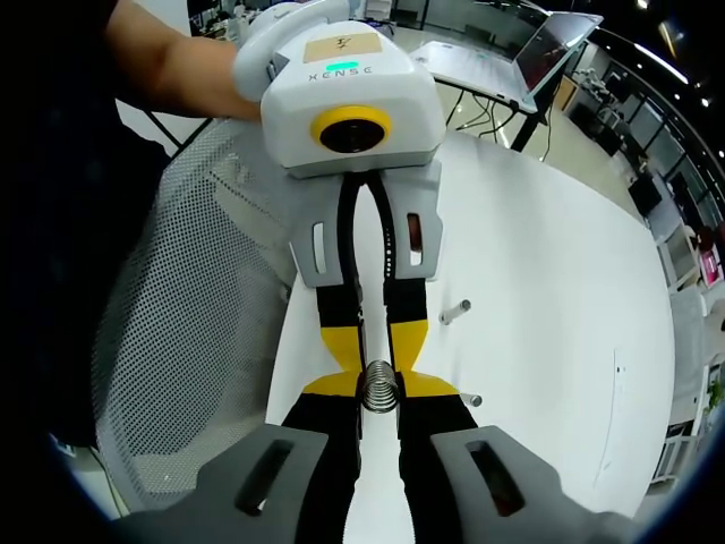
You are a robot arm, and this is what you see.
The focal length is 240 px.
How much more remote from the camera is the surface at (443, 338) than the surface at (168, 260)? 0.107 m.
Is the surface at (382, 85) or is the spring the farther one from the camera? The spring.
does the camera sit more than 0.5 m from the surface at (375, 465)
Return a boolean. False
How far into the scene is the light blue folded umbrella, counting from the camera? Not in frame.
